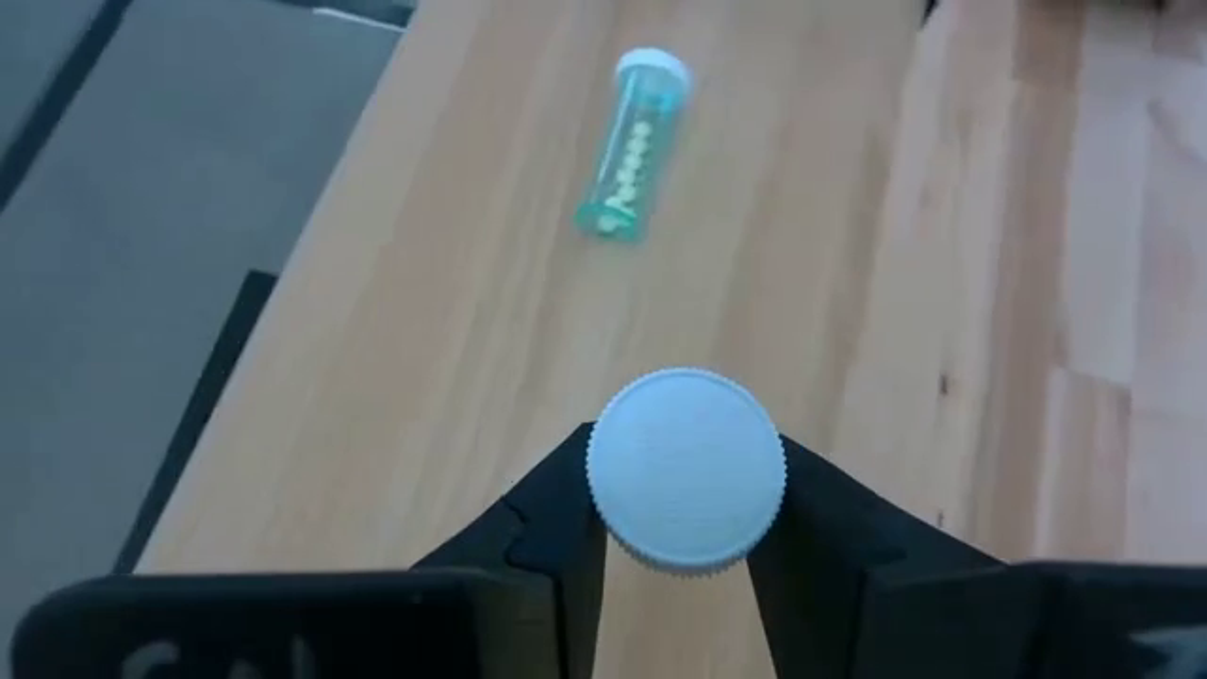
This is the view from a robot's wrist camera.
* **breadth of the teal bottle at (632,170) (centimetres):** 2
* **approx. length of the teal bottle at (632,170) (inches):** 3
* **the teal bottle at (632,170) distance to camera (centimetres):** 21
